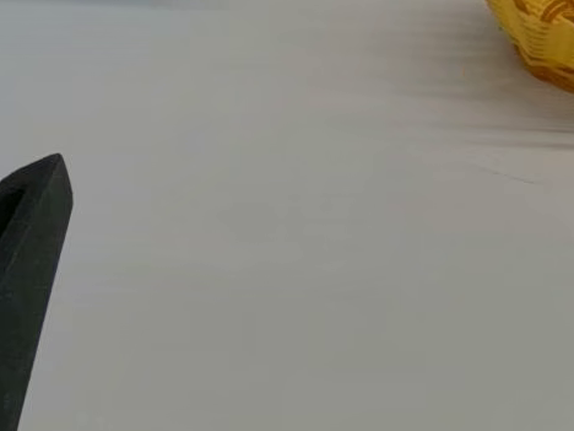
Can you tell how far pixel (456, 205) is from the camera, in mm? Close to 266 mm.
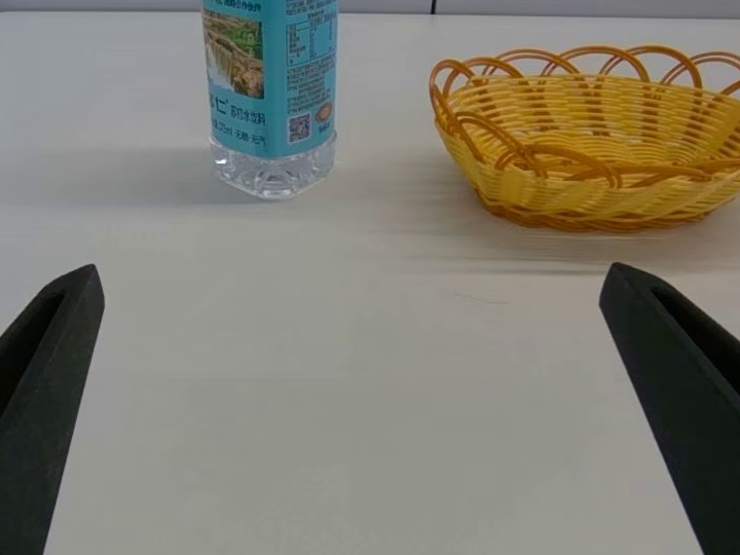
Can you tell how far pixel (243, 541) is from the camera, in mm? Close to 188 mm.
